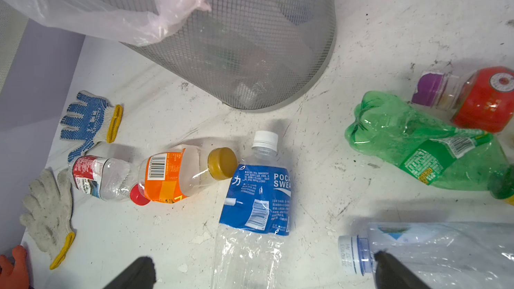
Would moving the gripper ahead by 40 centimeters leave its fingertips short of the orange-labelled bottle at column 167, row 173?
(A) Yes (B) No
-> (B) No
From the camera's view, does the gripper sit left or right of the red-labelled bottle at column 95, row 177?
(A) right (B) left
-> (A) right
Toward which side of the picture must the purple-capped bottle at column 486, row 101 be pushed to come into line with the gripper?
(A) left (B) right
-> (A) left
